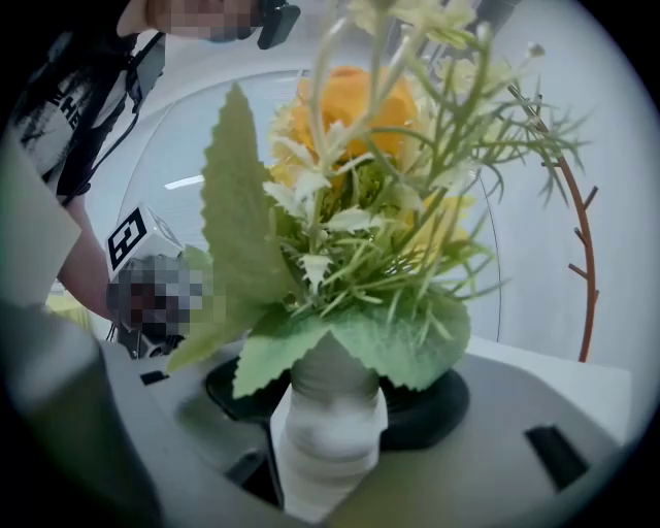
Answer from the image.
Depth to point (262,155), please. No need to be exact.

Roughly 59 centimeters

